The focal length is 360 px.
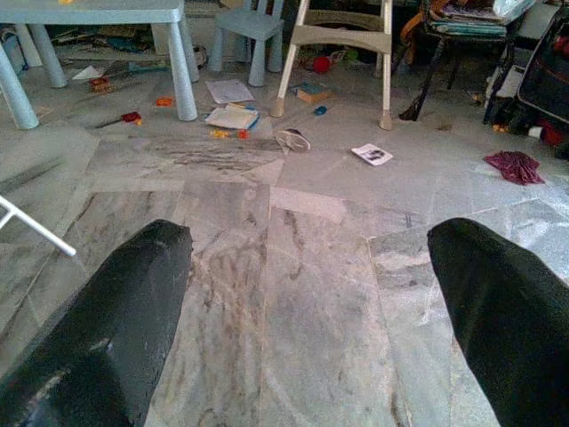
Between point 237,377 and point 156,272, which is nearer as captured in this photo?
point 156,272

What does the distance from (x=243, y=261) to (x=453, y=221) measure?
96.5 cm

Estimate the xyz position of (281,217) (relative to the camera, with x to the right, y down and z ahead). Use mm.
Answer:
(-16, 28, 1178)

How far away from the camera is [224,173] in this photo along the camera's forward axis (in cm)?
133.6

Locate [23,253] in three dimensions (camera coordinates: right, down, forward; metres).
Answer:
(-0.746, 0.126, 1.017)

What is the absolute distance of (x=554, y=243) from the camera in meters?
1.174

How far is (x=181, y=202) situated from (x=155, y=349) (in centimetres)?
117.5

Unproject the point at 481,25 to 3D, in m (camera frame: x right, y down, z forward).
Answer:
(0.808, -0.760, 1.495)

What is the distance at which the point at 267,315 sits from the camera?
0.915 meters

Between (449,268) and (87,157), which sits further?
(87,157)

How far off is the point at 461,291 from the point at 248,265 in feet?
3.158

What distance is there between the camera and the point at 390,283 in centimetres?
101.1

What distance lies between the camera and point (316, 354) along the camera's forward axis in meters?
0.847

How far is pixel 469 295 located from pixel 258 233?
41.15 inches

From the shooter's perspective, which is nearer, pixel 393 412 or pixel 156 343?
pixel 156 343

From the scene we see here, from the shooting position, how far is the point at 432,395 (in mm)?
791

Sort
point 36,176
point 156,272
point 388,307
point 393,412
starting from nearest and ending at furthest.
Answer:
point 156,272
point 393,412
point 388,307
point 36,176

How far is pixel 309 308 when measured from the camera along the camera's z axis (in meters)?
0.935

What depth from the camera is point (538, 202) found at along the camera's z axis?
1330 mm

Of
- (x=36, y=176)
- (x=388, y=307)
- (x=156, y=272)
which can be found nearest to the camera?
(x=156, y=272)

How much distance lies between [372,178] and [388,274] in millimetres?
454

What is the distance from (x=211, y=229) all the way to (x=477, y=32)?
135.5cm

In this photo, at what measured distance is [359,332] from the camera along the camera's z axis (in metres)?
0.893
